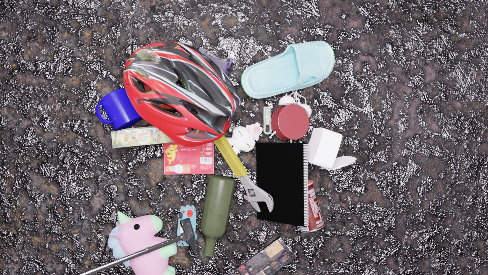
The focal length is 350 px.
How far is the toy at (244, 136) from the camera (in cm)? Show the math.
Edge pixels: (232, 147), (262, 127)
True size: about 9.7 cm
Size in the image = sqrt((262 - 232)^2 + (147 - 127)^2) = 36 px
Depth = focal length * true size / size in the image = 350 * 9.7 / 36 = 94.3 cm
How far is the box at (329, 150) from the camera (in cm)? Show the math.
Edge pixels: (307, 158), (356, 158)
True size: about 12.7 cm
Size in the image = 356 - 307 = 49 px
Depth = focal length * true size / size in the image = 350 * 12.7 / 49 = 90.7 cm
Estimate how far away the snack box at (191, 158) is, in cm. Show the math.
Edge pixels: (163, 158), (214, 158)
True size: about 13.5 cm
Size in the image = 214 - 163 = 51 px
Depth = focal length * true size / size in the image = 350 * 13.5 / 51 = 92.6 cm
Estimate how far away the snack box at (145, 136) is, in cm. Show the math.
Edge pixels: (112, 147), (173, 141)
True size: about 15.2 cm
Size in the image = sqrt((173 - 112)^2 + (147 - 141)^2) = 61 px
Depth = focal length * true size / size in the image = 350 * 15.2 / 61 = 87.2 cm
